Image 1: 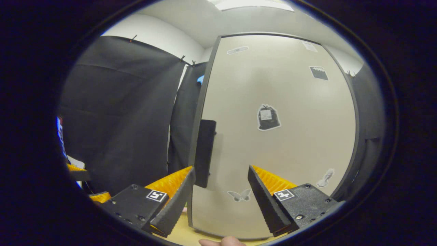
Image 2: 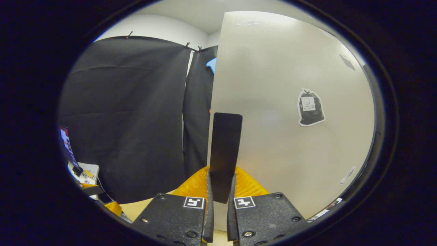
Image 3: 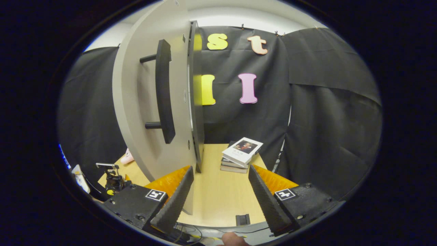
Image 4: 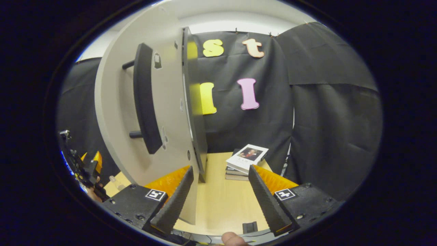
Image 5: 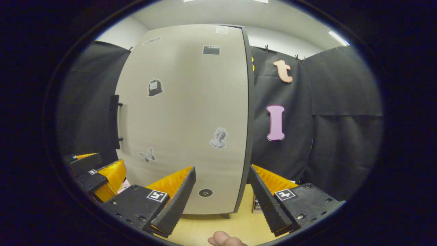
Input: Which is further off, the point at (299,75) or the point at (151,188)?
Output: It would be the point at (299,75).
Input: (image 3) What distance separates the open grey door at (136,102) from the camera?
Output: Approximately 9.4 cm.
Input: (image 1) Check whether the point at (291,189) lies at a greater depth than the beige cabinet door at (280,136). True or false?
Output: False.
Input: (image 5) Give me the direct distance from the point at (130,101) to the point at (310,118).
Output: Roughly 122.0 cm.
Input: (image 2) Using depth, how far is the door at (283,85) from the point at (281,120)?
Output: It comes to 5.3 cm.
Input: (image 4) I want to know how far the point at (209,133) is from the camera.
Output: 89.6 cm or so.
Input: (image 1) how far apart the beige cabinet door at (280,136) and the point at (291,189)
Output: ~12.1 cm
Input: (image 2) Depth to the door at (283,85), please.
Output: It's about 12.0 cm away.
